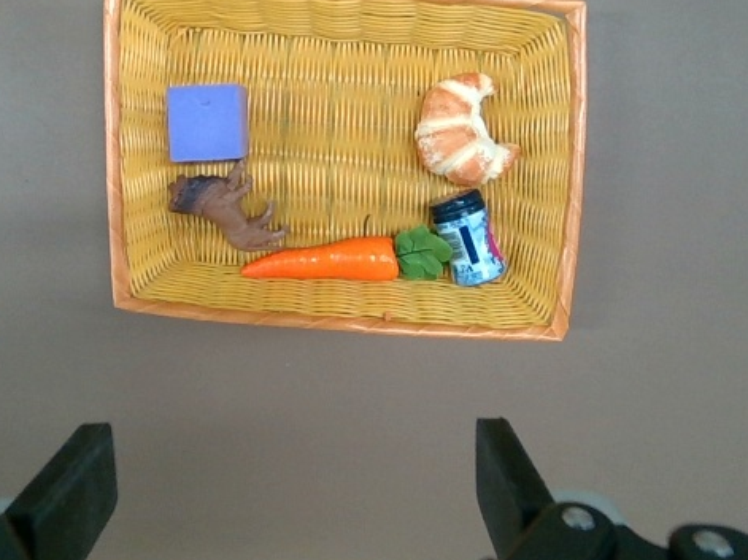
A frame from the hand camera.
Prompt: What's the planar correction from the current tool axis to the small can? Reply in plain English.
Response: The offset is 5 inches right and 0 inches up.

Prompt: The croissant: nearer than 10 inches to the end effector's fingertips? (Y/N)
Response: N.

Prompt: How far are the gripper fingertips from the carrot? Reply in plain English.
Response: About 15 inches from the carrot.

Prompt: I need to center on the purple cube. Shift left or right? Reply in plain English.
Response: I'm going with left.

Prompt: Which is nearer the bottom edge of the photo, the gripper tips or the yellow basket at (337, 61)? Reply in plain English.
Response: The gripper tips are closer to the bottom edge than the yellow basket at (337, 61).

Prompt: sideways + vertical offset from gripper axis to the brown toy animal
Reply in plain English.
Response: 4 inches left and 1 inch up.

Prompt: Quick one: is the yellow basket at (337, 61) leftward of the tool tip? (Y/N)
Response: N.

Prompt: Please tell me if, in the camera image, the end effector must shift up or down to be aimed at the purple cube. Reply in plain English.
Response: Needs to go up.

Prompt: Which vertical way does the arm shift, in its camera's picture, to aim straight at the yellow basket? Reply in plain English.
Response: Up in the wrist-cam view.

